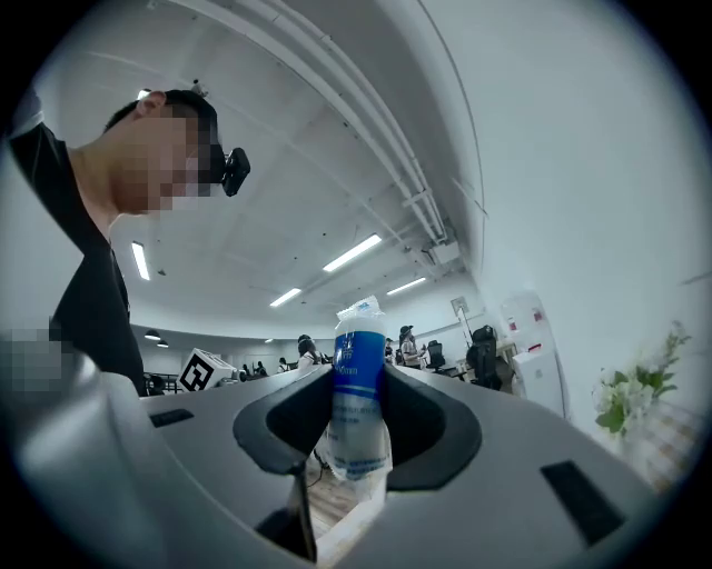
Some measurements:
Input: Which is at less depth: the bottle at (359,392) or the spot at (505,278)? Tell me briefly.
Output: the bottle at (359,392)
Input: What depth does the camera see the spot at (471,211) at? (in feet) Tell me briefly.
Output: Looks like 5.9 ft.
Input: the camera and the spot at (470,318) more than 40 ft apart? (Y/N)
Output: N
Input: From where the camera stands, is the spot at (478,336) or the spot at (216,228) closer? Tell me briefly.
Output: the spot at (478,336)
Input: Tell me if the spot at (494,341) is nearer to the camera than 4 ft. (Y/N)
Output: N
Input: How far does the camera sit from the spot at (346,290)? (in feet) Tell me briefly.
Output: It's roughly 18.2 ft from the lens.
